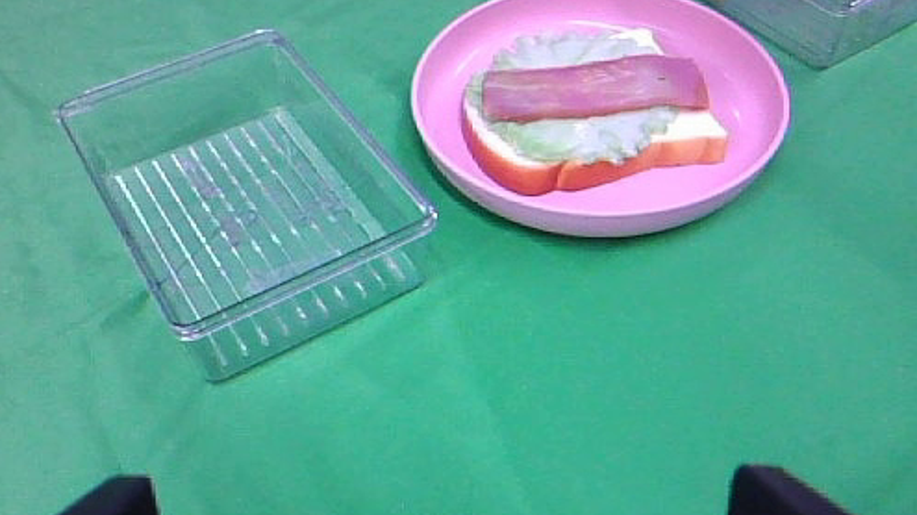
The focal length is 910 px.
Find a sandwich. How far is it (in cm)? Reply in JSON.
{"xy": [573, 112], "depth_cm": 50.9}
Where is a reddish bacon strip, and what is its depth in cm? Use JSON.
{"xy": [641, 80], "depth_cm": 51.6}
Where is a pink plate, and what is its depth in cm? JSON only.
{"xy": [651, 200], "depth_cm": 49.8}
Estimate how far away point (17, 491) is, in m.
0.402
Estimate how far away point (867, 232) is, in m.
0.485
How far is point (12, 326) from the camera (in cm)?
46.2
